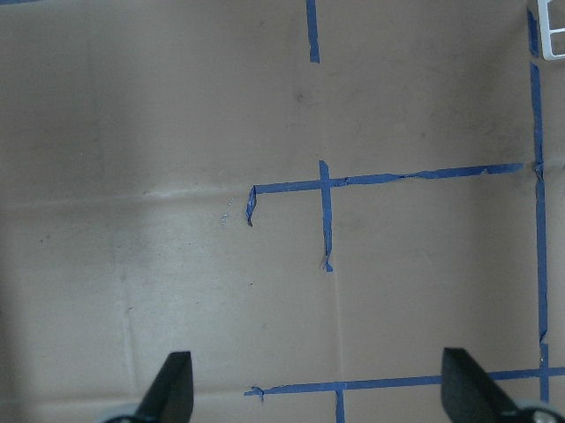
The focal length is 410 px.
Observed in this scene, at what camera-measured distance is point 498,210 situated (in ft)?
1.520

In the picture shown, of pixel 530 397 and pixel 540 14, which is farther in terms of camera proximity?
pixel 530 397

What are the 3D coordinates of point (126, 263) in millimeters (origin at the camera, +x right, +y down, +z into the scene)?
(-185, 61, 483)

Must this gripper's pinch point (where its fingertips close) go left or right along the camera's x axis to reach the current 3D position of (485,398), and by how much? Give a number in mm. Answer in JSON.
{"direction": "right", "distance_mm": 44}

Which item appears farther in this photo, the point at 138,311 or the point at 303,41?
the point at 138,311

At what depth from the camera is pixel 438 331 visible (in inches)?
18.82

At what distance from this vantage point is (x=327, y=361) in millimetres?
485

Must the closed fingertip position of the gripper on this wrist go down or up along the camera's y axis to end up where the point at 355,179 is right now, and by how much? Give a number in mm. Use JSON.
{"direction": "up", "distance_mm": 94}

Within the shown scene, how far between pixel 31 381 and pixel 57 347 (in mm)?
57

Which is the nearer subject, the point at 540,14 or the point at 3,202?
the point at 540,14

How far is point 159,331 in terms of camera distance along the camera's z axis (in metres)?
0.489

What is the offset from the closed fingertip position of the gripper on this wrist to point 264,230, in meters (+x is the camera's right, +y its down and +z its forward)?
(-0.035, -0.036, 0.314)

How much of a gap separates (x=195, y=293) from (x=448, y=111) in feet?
1.166

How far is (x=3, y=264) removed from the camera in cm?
48.8

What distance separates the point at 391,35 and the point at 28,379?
59.1 cm

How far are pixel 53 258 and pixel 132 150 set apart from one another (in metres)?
0.162

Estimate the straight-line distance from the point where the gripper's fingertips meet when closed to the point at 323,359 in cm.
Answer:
34.8

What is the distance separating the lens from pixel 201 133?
46.7 cm

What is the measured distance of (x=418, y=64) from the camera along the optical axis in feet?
1.485

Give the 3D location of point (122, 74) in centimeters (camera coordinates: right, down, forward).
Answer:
(-18.3, -15.5, 46.4)

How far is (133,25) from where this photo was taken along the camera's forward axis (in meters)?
0.459

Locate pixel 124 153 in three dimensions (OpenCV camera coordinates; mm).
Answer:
(-184, -66, 472)

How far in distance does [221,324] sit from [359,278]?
0.172m

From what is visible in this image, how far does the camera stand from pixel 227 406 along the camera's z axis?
0.495 metres

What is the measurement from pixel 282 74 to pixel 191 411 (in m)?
0.387
